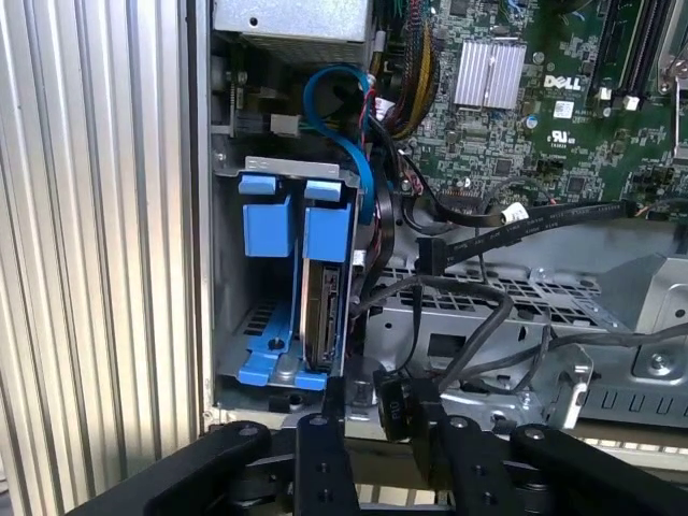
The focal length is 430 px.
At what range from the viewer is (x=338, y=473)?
0.280 feet

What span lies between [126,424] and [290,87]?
1.256 ft

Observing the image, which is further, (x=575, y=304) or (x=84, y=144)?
(x=84, y=144)

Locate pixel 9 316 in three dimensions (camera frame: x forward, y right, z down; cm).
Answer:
(41.0, -32.7, 5.3)

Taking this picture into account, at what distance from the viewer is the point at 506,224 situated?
30.9 centimetres

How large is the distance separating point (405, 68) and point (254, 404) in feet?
0.679

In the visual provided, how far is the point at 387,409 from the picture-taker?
148 millimetres

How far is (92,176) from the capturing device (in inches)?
14.25

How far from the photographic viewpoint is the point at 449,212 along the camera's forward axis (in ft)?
1.080

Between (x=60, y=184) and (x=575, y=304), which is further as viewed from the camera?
(x=60, y=184)

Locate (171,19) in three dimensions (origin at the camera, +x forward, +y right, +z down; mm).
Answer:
(323, -133, -186)

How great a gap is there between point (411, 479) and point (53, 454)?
1.407ft

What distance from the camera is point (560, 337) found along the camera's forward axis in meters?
0.253

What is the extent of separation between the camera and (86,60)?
332 millimetres

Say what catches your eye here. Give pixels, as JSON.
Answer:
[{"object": "black cable plug", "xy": [395, 403]}]

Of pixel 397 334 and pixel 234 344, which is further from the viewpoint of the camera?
pixel 397 334

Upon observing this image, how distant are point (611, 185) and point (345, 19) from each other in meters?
0.260

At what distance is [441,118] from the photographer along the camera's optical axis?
314 mm
